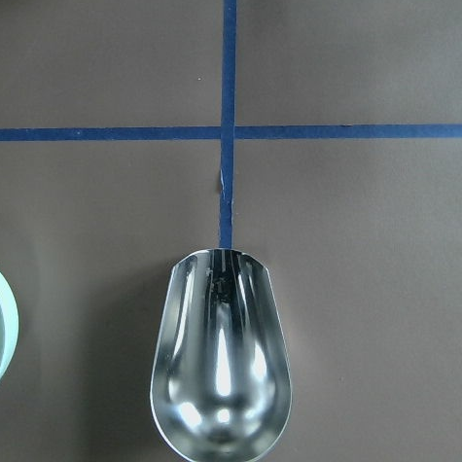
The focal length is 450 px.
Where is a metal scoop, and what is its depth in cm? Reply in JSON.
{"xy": [220, 386], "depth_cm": 32.5}
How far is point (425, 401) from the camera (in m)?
0.334
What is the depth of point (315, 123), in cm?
33.9
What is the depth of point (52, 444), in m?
0.366
